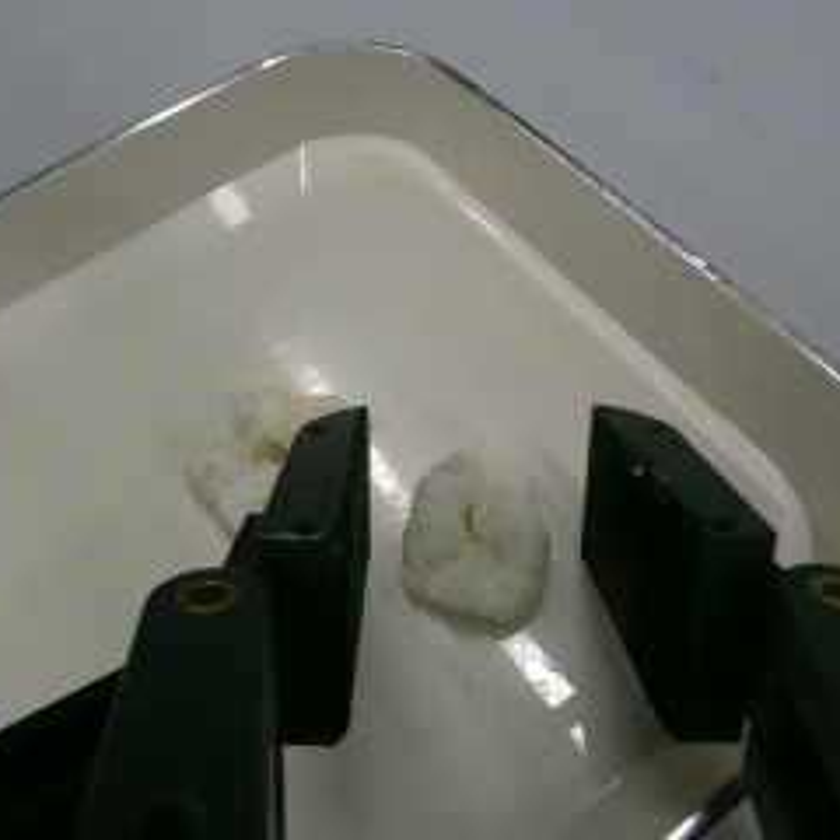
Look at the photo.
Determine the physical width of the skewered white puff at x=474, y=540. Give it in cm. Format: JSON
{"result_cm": 2.0}
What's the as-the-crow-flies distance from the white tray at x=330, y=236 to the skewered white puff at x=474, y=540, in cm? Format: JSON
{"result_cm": 7.5}
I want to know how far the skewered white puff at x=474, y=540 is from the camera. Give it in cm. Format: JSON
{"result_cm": 10.8}
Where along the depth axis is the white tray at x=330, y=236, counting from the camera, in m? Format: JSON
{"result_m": 0.153}
